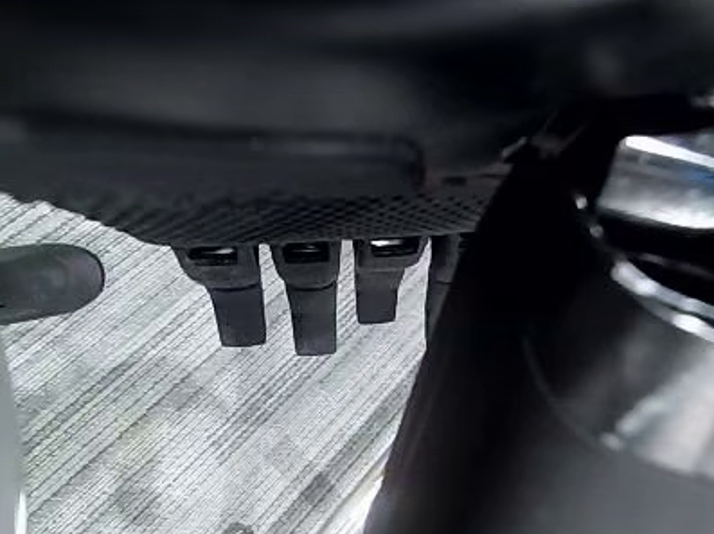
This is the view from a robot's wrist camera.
Q: Any idea how far the spot at (418, 159) is from the spot at (193, 412), in centimeters?
A: 59.4
Q: Depth estimate for the spot at (196, 301), please. In centimeters, please.
A: 62.2
Q: Is it more than 10 centimetres from the camera to the spot at (427, 385)? Return a boolean.
A: False
Q: Please tell me the depth of the spot at (193, 412) as seen from the camera. In centimeters, please.
A: 60.0
Q: Camera-to-spot at (432, 365) range, in centimeters?
A: 7.0
Q: what is distance of the spot at (331, 256) to the camera
In centimeters, please.
A: 14.9
Q: What's the distance from my viewpoint to the spot at (418, 159), in centimeters?
A: 6.3
Q: If I'm looking through this camera, how far away is the spot at (340, 216), in centimeters?
A: 8.9
